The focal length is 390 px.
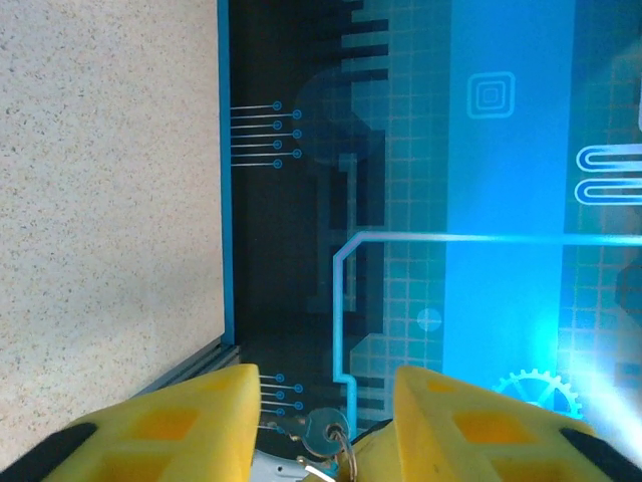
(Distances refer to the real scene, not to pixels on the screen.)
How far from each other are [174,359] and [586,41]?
0.826m

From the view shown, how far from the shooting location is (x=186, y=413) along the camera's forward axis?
0.070 meters

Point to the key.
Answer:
(322, 435)

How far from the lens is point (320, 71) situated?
0.727 meters

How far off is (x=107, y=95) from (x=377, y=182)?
450 mm

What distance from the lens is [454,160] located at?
2.264 ft

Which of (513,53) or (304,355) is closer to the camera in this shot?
(513,53)

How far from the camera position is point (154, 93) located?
52.6 cm

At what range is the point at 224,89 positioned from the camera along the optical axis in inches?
29.30

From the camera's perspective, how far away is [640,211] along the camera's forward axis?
63.8 cm

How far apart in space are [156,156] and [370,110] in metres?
0.384

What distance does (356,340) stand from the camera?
2.466ft

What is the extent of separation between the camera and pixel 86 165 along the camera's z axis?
0.415m

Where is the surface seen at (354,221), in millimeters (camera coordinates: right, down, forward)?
(63, -36, 736)

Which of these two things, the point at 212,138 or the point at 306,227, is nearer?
the point at 212,138

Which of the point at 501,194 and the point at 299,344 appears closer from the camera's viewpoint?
the point at 501,194

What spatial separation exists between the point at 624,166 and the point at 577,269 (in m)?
0.185

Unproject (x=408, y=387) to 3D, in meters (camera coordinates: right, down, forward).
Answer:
(0.018, 0.030, 0.079)
